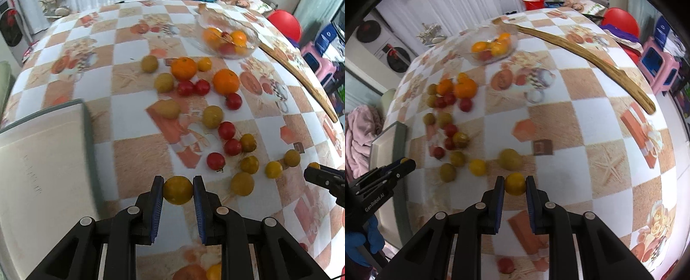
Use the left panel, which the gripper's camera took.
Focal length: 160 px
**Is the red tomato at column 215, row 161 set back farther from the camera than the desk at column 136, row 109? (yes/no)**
no

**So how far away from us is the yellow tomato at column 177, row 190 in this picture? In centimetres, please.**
11.1 centimetres

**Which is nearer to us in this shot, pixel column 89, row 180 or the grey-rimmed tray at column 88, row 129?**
pixel column 89, row 180

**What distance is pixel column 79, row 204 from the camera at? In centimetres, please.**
13.9 centimetres

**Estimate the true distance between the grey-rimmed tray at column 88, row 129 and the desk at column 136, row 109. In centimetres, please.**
6.6 centimetres

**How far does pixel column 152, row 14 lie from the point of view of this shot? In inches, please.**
11.8 inches

